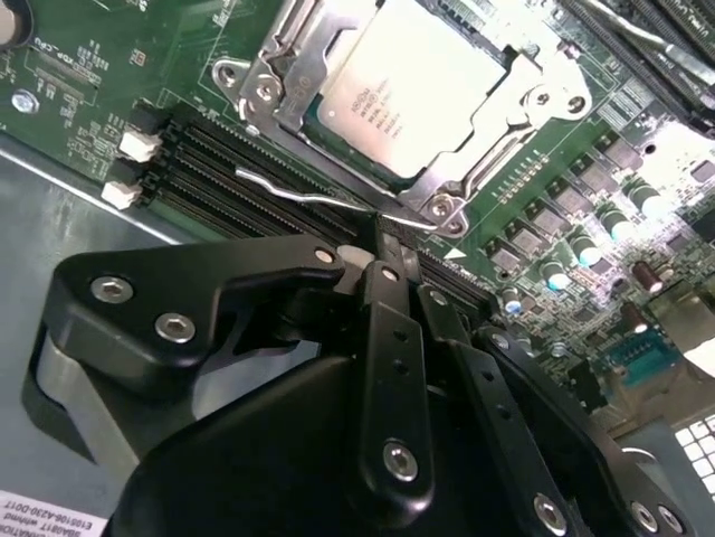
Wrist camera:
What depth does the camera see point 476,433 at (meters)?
0.081 meters
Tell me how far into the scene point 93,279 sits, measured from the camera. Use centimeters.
7.3 centimeters
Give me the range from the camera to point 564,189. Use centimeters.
15.0 centimeters
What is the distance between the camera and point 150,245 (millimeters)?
168 millimeters
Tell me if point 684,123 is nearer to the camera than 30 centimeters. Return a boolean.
True
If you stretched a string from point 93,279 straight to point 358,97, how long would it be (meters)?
0.092 meters
